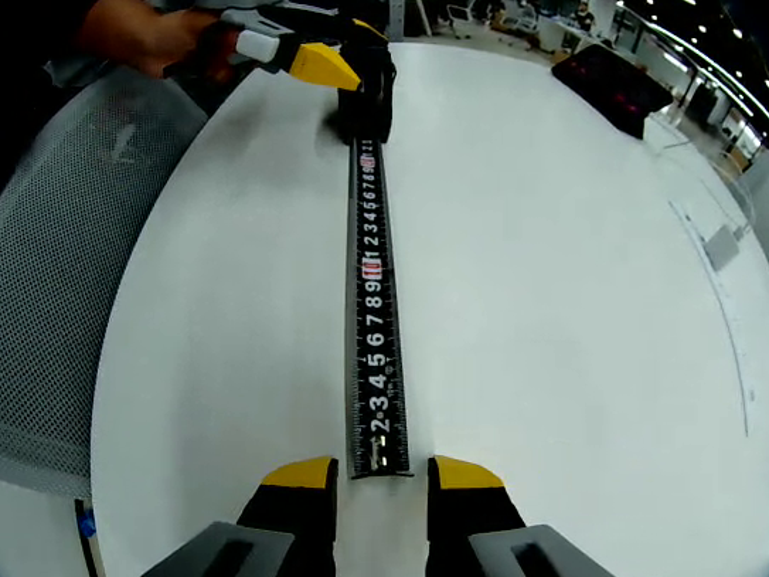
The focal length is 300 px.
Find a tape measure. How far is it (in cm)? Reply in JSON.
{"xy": [377, 424], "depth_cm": 12.4}
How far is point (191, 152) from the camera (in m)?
0.243
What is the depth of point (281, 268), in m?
0.172
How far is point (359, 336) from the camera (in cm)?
14.4
